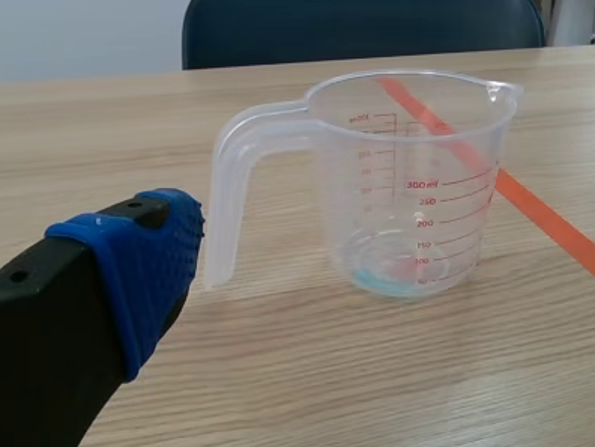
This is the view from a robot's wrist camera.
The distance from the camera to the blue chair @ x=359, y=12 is 27 in.
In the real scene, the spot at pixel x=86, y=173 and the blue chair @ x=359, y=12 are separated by 16 in, point to point.
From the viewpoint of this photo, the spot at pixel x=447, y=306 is 11 in away.
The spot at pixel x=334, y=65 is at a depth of 25 in.
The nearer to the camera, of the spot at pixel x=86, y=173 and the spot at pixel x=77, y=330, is the spot at pixel x=77, y=330.
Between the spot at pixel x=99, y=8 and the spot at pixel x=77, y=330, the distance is 60 in.
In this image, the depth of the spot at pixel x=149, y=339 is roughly 4 in.
